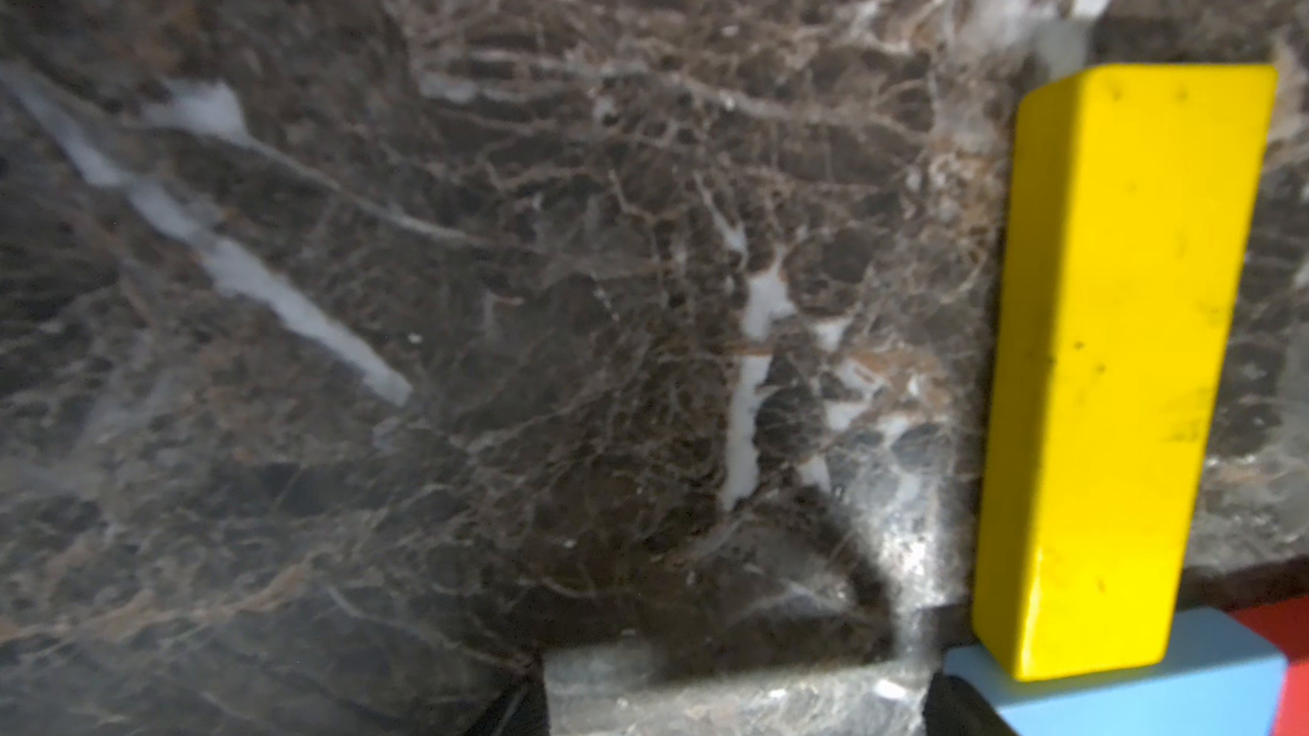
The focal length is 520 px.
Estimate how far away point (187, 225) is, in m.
0.070
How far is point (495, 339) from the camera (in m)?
0.078
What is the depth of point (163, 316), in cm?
7.2
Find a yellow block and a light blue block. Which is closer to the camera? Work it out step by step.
Yellow block: pixel (1137, 164), depth ~ 7.0 cm
Light blue block: pixel (1162, 730), depth ~ 9.5 cm
Depths: 7.0 < 9.5
Closer: yellow block
